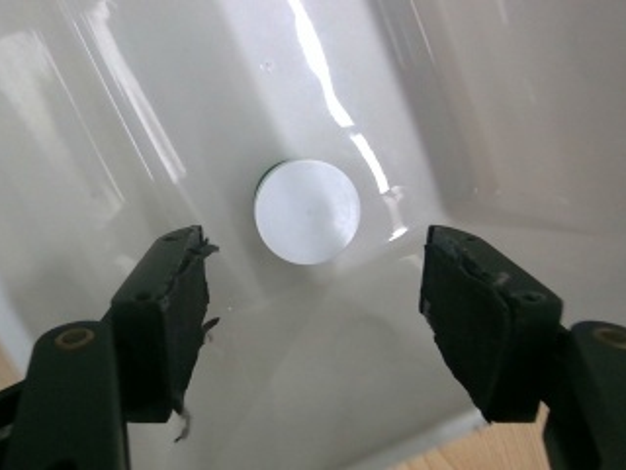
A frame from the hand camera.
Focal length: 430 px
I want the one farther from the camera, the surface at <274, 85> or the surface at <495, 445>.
The surface at <495, 445>
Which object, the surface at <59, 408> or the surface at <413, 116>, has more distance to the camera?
The surface at <413, 116>
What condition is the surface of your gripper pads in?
The black pads look rough and worn, with torn, ragged bits along their edges.
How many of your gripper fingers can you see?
I can see two gripper fingers.
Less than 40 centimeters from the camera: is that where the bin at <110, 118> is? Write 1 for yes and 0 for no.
1
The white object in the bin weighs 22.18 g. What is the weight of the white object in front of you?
22.18 g
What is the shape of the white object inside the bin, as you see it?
Round, like a disc
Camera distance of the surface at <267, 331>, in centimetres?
21.0 centimeters
